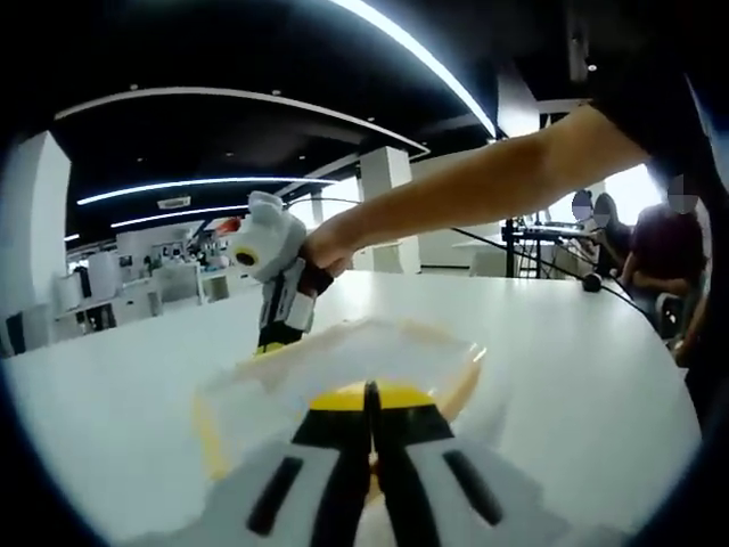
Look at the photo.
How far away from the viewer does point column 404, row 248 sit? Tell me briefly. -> Close to 4.63 metres.
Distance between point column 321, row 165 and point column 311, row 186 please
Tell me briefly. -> Looks like 0.89 metres.
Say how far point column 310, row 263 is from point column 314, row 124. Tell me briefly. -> That's roughly 3.85 metres.
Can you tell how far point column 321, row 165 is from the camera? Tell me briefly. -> It's about 5.14 metres away.
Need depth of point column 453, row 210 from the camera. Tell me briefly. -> Depth: 0.22 metres.
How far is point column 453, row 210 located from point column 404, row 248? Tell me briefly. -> My estimate is 4.48 metres.
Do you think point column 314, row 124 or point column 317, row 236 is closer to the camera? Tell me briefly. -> Point column 317, row 236 is closer.
